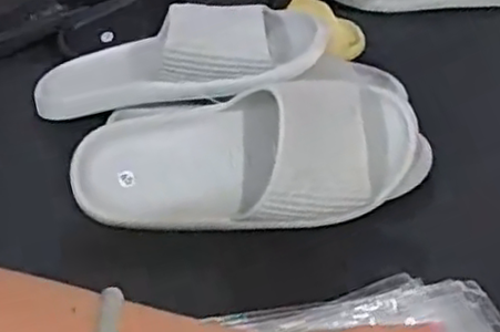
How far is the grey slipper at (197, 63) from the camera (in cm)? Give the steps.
Edge pixels: (39, 79), (326, 39)
Real span across the view ≈ 26.2 cm
Apparent span = √((326 - 39)² + (79 - 39)²) = 290 px
Focal length ≈ 730 px
Depth = focal length · real span / apparent span = 730 · 26.2 / 290 = 66.0 cm
